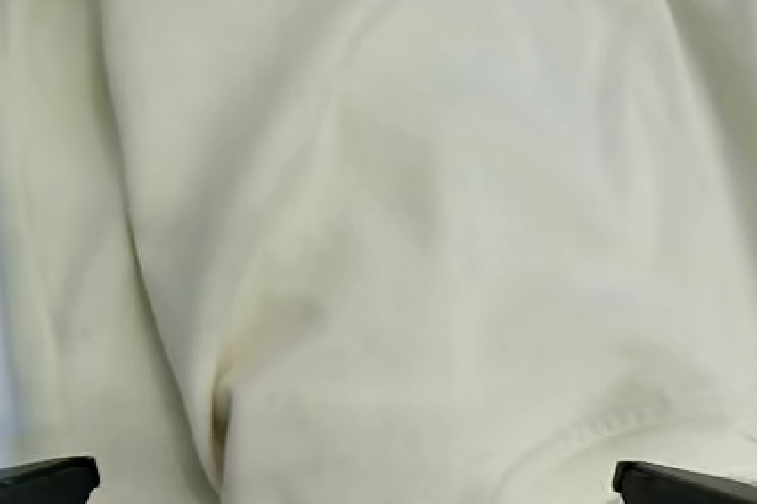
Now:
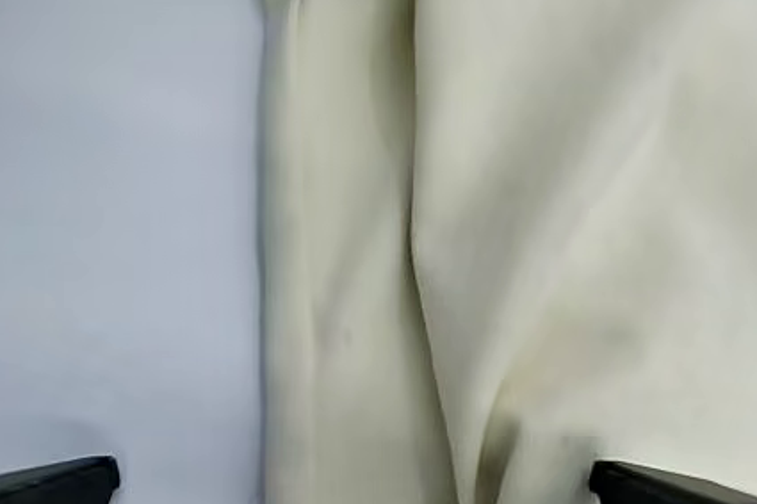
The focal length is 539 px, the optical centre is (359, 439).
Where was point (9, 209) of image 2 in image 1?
out of view
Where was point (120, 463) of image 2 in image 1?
on the gripper
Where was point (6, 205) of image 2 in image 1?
out of view
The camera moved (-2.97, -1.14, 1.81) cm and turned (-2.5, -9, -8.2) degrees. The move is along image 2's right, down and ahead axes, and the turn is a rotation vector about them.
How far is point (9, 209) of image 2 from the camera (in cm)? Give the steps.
Match in image 1: out of view, so can't triangulate
Estimated depth: about 9.7 cm
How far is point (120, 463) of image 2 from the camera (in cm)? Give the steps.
Match in image 1: it moves with the camera, so can't triangulate
Estimated depth: about 9.7 cm
